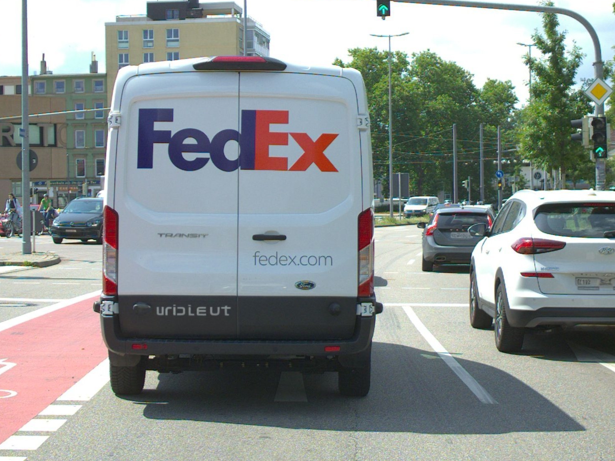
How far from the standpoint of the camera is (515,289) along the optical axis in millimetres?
14354

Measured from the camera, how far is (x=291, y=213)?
388 inches

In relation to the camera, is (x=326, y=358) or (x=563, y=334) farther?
(x=563, y=334)

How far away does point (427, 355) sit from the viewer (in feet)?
46.4

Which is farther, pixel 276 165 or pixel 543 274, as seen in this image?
pixel 543 274

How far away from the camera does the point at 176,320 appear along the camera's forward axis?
982 centimetres

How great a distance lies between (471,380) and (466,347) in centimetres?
273

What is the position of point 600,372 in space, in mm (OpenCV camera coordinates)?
(2633, 1268, 12854)

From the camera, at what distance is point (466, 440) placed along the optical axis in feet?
30.1

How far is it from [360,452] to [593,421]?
222 centimetres

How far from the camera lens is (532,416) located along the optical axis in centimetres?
1027

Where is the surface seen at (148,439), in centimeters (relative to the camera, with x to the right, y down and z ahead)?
(-102, 134, 917)

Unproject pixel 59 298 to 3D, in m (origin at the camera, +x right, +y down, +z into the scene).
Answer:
(-3.79, 1.02, 21.78)

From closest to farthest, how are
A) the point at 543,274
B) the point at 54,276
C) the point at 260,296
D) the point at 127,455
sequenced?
1. the point at 127,455
2. the point at 260,296
3. the point at 543,274
4. the point at 54,276

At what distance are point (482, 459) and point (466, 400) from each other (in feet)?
8.16

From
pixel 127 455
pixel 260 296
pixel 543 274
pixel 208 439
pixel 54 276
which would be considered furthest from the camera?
pixel 54 276

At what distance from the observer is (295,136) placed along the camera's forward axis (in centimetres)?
988

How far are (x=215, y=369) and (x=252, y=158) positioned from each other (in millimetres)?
1867

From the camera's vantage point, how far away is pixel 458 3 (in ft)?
91.7

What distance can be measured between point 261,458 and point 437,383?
3.67 metres

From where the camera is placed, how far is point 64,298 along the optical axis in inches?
851

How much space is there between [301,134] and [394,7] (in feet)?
60.4

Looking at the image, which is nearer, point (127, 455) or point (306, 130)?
point (127, 455)
